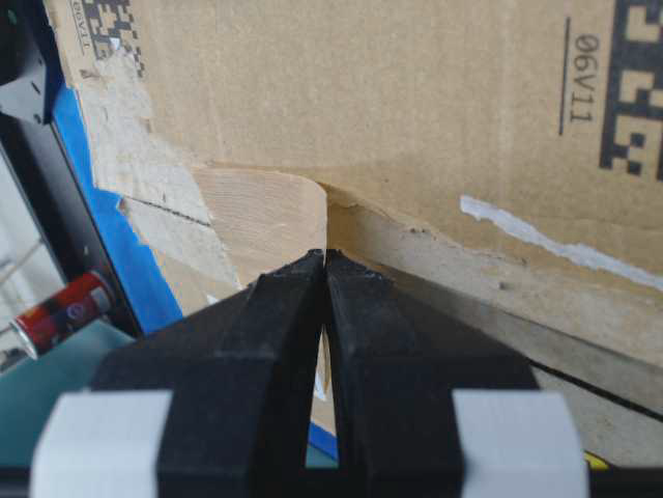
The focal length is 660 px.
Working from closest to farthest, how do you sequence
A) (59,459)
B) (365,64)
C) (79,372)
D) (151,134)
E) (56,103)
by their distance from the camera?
(59,459) < (365,64) < (151,134) < (56,103) < (79,372)

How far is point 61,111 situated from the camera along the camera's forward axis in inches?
22.91

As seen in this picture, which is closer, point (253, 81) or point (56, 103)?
point (253, 81)

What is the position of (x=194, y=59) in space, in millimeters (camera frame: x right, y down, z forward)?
(-33, -49, 174)

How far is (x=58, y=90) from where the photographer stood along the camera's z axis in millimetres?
551

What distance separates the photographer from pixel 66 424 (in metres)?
0.064

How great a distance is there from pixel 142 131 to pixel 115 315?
0.675 m

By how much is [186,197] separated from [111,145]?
0.041 metres

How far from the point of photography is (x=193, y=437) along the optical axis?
0.063 m

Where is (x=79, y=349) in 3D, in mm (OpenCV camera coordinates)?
(-307, 133, 838)

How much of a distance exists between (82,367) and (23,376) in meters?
0.082

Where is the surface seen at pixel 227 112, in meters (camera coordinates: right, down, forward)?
(-0.024, -0.035, 0.173)

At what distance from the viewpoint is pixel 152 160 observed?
0.697ft

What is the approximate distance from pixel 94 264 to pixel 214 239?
0.632m

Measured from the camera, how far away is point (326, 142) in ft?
0.490

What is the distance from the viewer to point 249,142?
0.580 ft

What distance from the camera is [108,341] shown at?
83.4 cm

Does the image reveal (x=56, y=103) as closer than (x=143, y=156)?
No

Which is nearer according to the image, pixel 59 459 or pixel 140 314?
pixel 59 459

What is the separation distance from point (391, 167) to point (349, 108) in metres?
0.015

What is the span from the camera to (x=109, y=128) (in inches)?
8.80

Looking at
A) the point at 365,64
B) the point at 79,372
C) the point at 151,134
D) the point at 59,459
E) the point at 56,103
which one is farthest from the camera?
the point at 79,372

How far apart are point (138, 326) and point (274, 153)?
2.130ft
